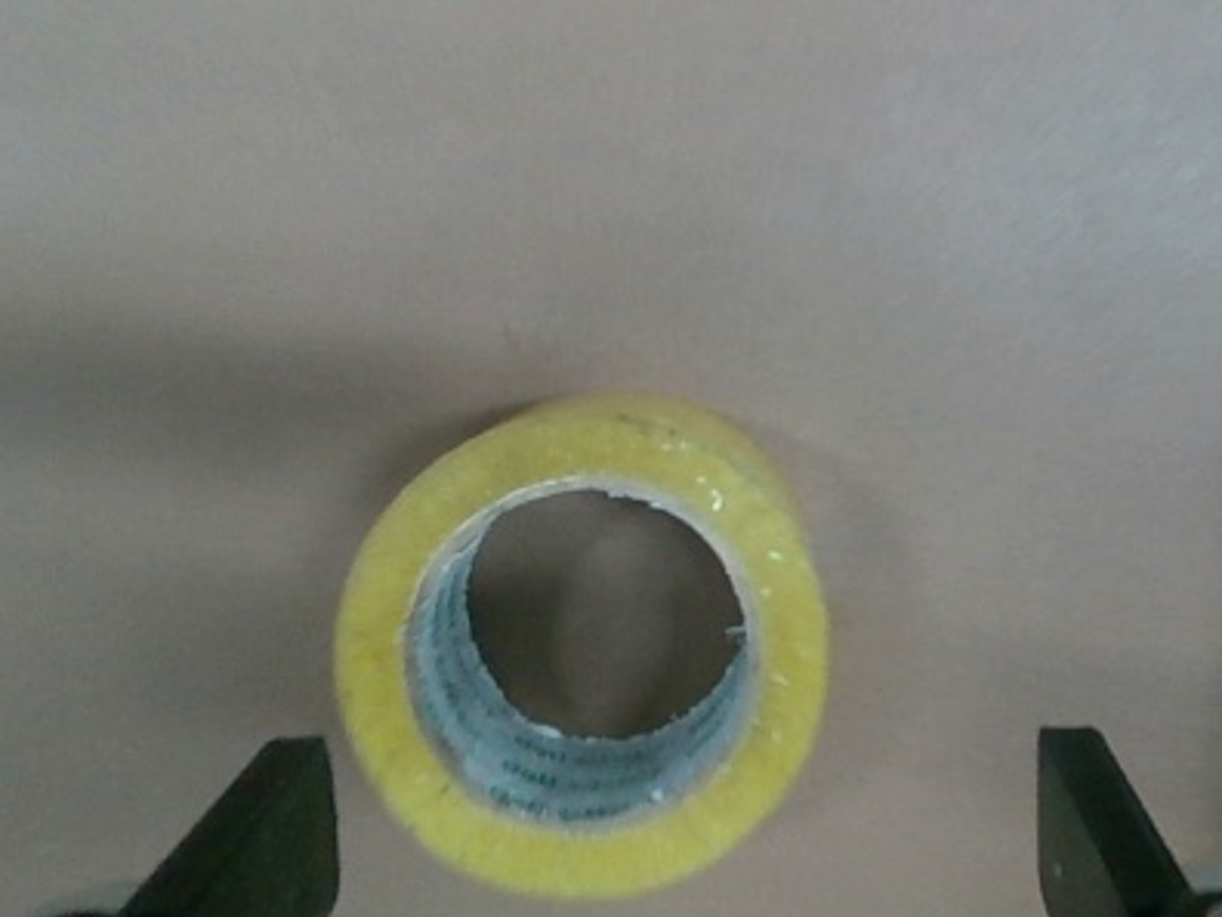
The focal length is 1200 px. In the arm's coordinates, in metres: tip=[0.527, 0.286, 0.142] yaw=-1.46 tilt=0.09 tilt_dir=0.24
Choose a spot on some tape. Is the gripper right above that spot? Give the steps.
Tape: pixel (544, 810)
Spot straight below the gripper: (717, 588)
Gap right in the image ≈ -0.040 m
Gap up in the image ≈ -0.051 m
Image right, in the arm's axes = (cos(yaw), sin(yaw)) = (cos(-1.46), sin(-1.46)) = (0.111, -0.994)
Image up, in the arm's axes = (-sin(yaw), cos(yaw)) = (0.994, 0.111)
Move = gap right × image right + gap up × image up = -0.040 × (0.111, -0.994) + (-0.051) × (0.994, 0.111) = (-0.055, 0.034) m
Target = tip + move = (0.527, 0.286) + (-0.055, 0.034) = (0.472, 0.320) m
Length of the move = √((-0.055)² + 0.034²) = 0.065 m
Lined up (within 0.02 m)? 0.065 ≥ 0.02, so no
